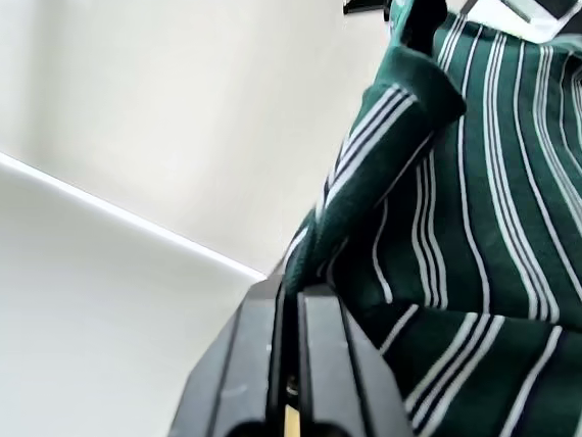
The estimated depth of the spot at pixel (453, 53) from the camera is 17.2 cm.
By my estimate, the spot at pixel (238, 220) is 107.9 cm from the camera.
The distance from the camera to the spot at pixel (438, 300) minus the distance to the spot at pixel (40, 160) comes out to -87.5 cm.
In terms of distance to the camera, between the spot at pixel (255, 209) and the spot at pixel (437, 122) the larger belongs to the spot at pixel (255, 209).
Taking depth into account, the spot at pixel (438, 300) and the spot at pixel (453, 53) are 14.2 cm apart.
